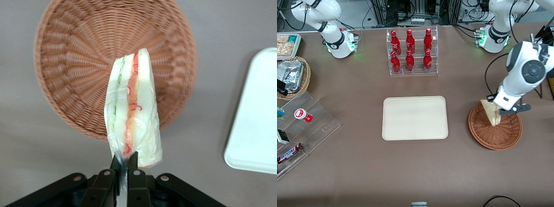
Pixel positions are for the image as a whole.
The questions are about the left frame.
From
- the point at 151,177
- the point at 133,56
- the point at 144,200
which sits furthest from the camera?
the point at 133,56

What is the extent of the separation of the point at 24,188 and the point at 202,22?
60.5 cm

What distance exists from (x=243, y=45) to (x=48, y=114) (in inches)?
17.44

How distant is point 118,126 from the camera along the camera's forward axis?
154 mm

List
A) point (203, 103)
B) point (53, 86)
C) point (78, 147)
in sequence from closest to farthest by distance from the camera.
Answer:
point (53, 86) → point (203, 103) → point (78, 147)

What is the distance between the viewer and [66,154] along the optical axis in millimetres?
424

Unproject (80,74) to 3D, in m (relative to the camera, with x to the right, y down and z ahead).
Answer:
(-0.124, -0.064, 0.348)

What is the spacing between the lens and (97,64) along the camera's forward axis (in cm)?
33.8

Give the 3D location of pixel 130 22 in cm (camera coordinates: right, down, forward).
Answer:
(-1.7, -15.5, 31.0)

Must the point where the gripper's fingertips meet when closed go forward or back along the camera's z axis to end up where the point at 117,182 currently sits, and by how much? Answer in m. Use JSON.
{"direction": "back", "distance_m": 0.037}

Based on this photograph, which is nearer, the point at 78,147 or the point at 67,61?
the point at 67,61

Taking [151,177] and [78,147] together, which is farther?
[78,147]

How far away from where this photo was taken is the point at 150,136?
6.14 inches

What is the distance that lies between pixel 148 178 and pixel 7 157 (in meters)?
0.486

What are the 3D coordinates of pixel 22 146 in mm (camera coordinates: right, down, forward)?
(-300, 106, 426)

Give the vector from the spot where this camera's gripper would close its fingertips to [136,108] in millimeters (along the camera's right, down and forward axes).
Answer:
(9, -50, -1)

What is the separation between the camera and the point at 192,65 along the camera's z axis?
0.282m

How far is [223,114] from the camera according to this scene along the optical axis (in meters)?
0.362

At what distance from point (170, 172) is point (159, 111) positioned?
0.578 feet

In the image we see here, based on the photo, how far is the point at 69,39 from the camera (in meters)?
0.328

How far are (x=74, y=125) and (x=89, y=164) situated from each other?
0.143m

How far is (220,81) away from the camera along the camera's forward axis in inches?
13.49

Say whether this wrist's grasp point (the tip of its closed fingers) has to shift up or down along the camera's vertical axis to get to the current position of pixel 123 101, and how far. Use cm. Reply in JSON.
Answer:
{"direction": "up", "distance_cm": 5.7}

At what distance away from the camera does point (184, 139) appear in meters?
0.386

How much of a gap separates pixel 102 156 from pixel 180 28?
33.0 centimetres

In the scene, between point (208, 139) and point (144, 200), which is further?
point (208, 139)

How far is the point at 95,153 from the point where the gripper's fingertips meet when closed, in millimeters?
278
